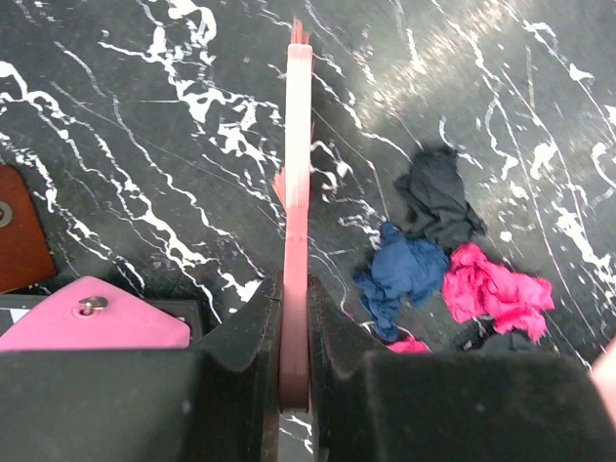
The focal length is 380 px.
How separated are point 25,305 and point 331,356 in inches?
15.04

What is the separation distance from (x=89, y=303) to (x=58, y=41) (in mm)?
199

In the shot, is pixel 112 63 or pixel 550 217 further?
pixel 112 63

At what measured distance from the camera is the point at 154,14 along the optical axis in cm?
26.4

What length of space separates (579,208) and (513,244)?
0.144ft

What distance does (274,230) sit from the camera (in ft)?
0.948

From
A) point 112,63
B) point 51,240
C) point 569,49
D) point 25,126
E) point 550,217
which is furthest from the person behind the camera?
point 51,240

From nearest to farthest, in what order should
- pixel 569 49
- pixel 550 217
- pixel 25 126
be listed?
pixel 569 49 → pixel 550 217 → pixel 25 126

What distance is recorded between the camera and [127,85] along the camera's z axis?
28.2cm

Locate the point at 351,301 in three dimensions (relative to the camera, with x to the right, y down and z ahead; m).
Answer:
(0.033, 0.054, 0.292)

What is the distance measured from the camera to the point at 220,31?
25.8 cm

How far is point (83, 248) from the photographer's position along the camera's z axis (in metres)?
0.332

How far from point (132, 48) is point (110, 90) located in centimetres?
3.6

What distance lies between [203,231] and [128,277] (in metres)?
0.089

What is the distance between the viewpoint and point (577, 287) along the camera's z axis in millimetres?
255

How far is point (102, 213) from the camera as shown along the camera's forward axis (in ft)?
1.041

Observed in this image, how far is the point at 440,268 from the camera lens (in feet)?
0.820

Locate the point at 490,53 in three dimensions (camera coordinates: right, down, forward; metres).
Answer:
(0.109, -0.106, 0.229)

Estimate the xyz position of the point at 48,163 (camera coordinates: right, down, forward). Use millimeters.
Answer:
(-219, -57, 315)

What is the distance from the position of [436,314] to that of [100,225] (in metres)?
0.283

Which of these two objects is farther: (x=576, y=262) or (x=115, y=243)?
(x=115, y=243)

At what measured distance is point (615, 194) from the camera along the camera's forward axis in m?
0.236

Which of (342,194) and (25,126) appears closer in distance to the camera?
(342,194)
